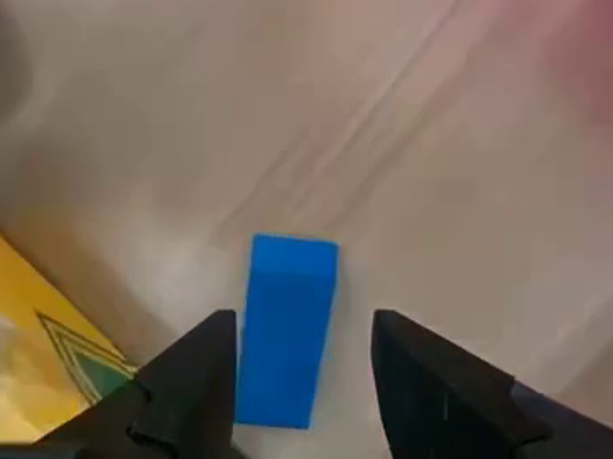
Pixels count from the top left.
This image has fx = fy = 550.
Distance from camera to the surface at (323,211): does it exceed 8 cm? Return JSON.
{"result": true}
Estimate the distance from the camera to the surface at (546,46). Answer in centimeters. Return JSON.
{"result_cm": 12.6}
What is the depth value of the surface at (402,301), in centimeters? Return JSON.
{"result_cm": 14.4}
